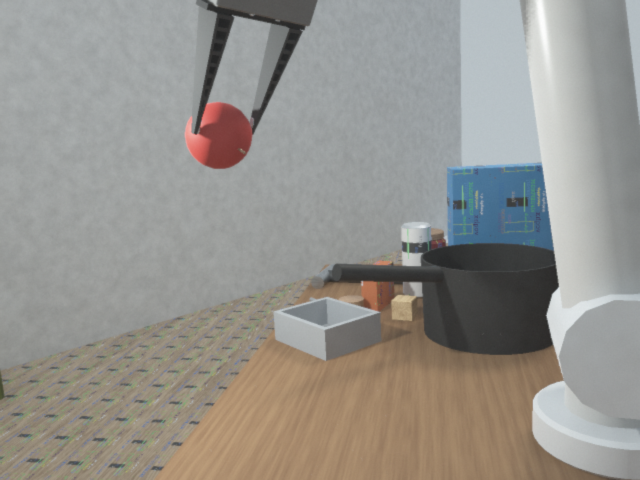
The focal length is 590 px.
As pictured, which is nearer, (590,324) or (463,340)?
(590,324)

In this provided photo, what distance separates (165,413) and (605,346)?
7.043ft

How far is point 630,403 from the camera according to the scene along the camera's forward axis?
19.59 inches

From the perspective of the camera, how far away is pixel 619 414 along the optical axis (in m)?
0.502

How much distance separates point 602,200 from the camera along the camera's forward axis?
49.0cm

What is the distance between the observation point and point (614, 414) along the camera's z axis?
503mm

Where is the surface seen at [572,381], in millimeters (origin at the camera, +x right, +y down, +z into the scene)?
(218, 122, 507)

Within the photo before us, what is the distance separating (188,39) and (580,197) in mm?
3408

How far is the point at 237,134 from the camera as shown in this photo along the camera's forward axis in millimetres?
595

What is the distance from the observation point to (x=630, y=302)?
1.583 ft

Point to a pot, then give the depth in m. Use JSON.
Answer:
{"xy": [477, 296], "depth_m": 0.781}

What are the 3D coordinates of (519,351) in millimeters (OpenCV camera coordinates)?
(267, 149, 788)

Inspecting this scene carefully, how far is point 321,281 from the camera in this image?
1165 mm

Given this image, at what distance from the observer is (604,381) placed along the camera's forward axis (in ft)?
1.640

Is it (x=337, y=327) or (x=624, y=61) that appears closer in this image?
(x=624, y=61)

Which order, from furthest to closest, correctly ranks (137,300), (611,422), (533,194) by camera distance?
(137,300) > (533,194) > (611,422)

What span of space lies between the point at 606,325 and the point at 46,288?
10.015 feet

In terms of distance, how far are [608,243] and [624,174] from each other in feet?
0.192
